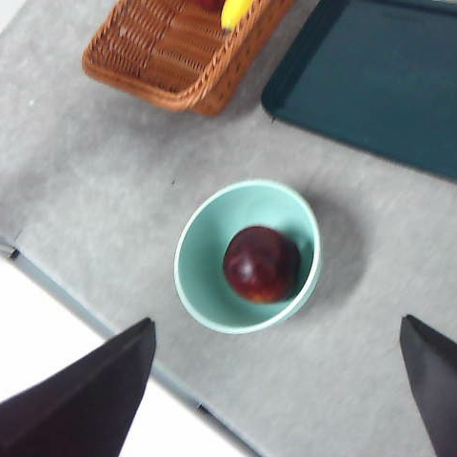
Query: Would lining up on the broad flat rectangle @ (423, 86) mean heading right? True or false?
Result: True
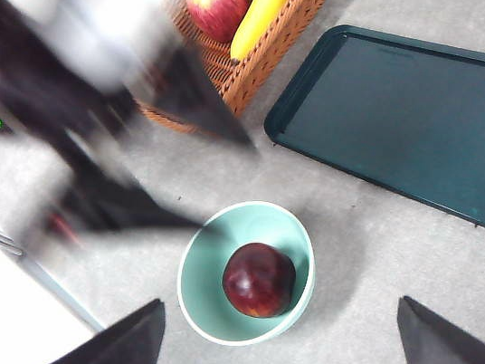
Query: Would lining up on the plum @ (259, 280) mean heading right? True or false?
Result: False
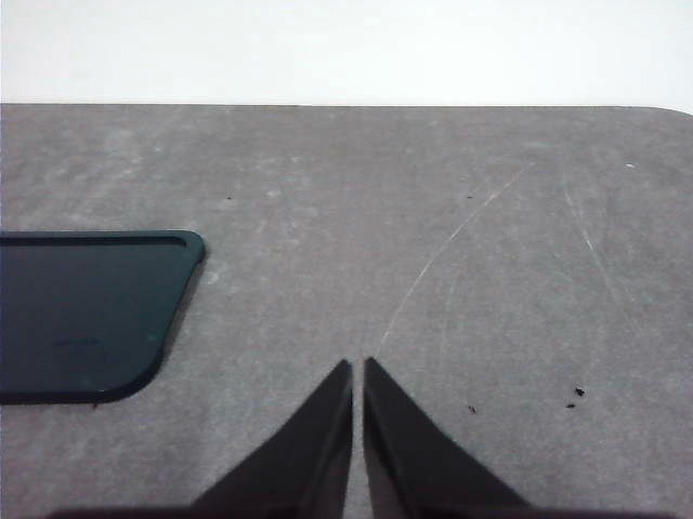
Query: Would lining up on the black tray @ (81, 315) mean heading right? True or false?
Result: False
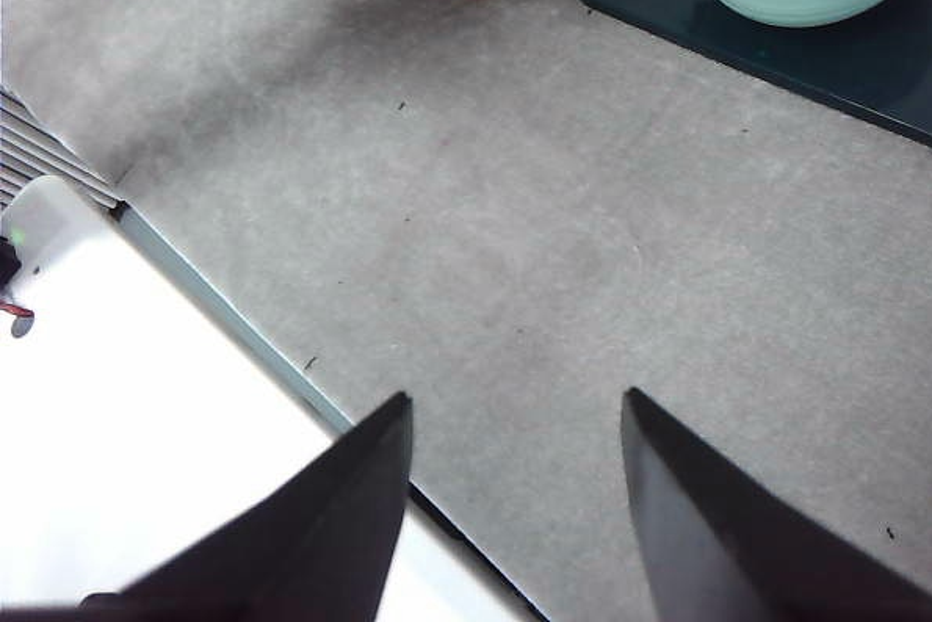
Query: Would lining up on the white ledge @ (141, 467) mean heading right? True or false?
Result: False
